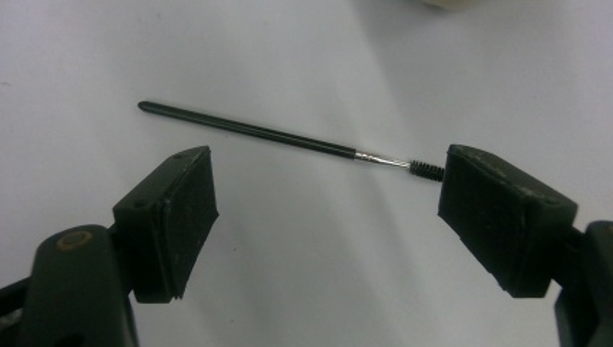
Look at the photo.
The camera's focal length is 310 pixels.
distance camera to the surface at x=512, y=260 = 7.5 centimetres.
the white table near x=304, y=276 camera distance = 17.3 centimetres.
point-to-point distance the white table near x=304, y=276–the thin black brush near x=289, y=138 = 7.7 centimetres.
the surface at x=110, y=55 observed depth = 15.9 centimetres.
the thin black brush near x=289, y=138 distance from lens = 16.2 centimetres.
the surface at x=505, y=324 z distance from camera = 17.5 centimetres.
